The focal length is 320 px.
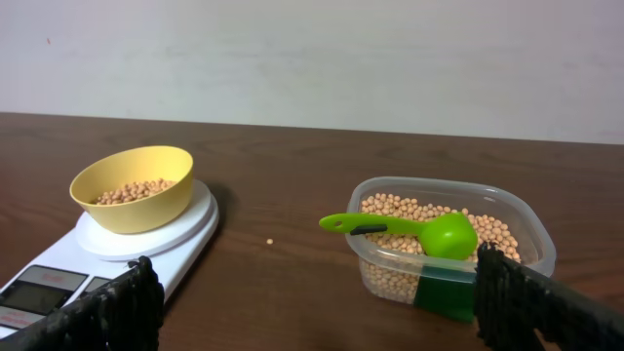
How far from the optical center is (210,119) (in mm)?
669

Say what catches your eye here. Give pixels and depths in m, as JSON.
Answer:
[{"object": "tub", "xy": [392, 281], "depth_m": 0.261}, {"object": "stray bean", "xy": [270, 242], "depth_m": 0.357}]

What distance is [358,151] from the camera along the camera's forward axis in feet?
1.77

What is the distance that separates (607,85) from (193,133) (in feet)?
2.35

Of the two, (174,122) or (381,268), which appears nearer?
(381,268)

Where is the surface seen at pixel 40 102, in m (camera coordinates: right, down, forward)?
(-0.635, -0.167, 0.740)

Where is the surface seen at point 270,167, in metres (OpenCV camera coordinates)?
(-0.061, -0.010, 0.503)

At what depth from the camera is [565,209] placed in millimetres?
391

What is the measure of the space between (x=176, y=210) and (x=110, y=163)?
10.8cm

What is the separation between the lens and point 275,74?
0.59 metres

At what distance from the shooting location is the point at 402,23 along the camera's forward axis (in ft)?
1.67

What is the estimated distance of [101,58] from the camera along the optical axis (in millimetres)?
651

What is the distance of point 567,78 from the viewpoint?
19.67 inches

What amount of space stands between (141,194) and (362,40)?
0.41m

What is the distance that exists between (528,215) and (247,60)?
1.668 ft

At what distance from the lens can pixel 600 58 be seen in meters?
0.48

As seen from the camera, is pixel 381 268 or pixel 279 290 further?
pixel 279 290

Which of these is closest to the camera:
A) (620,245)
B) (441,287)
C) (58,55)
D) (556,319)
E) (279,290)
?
(556,319)
